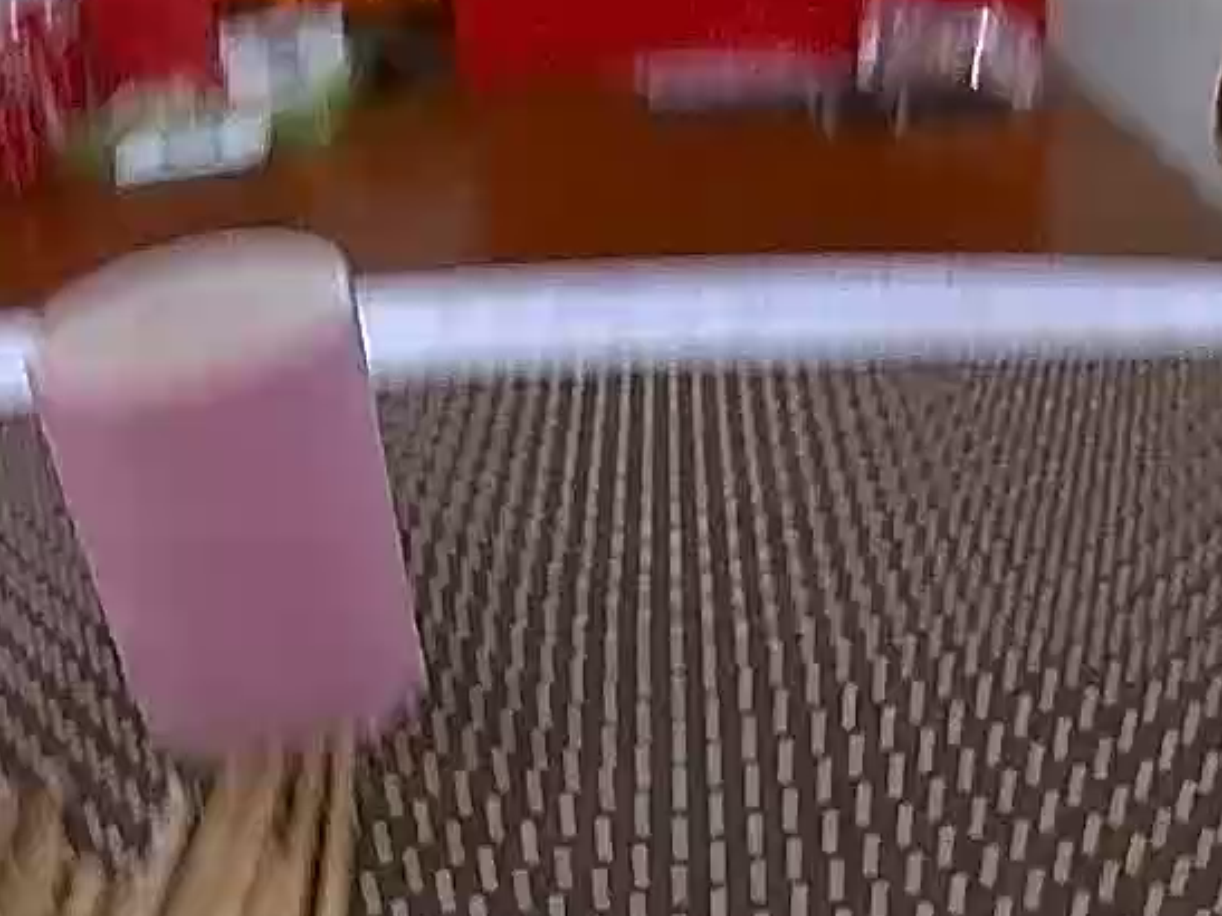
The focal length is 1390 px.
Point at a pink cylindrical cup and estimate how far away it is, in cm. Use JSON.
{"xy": [197, 385], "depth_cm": 28.9}
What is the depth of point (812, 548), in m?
0.403
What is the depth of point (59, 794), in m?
0.346
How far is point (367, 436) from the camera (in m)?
0.321
